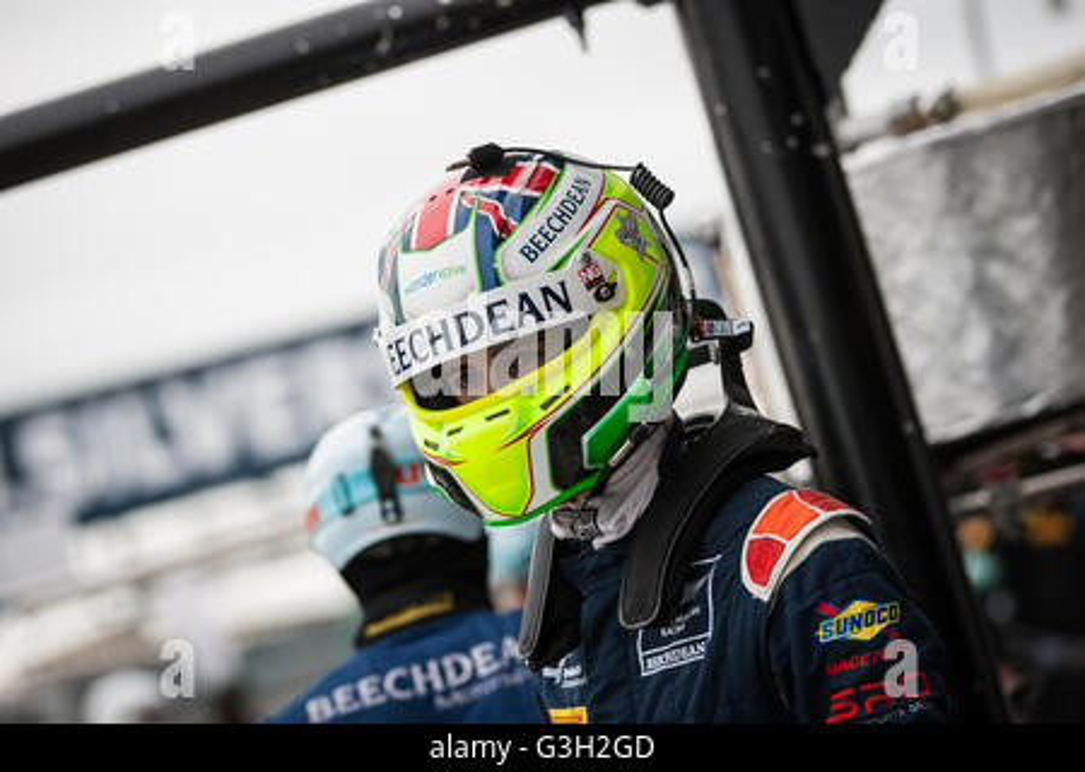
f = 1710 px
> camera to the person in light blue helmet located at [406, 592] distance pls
2176 mm
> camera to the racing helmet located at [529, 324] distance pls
1517 mm
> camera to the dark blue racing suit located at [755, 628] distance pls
1450 mm
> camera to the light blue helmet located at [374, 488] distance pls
2175 mm
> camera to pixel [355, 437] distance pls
2214 mm
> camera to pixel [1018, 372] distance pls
2228 mm
